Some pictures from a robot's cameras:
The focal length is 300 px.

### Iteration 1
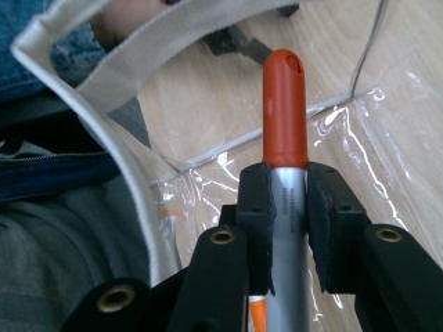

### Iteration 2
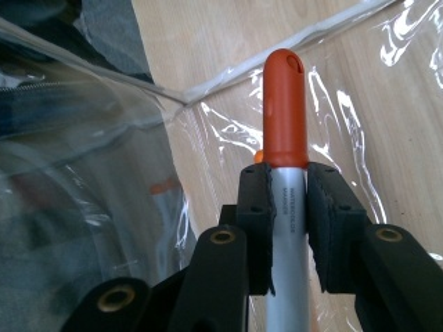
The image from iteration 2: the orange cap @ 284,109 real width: 0.018 m.
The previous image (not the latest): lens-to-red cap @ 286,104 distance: 0.125 m.
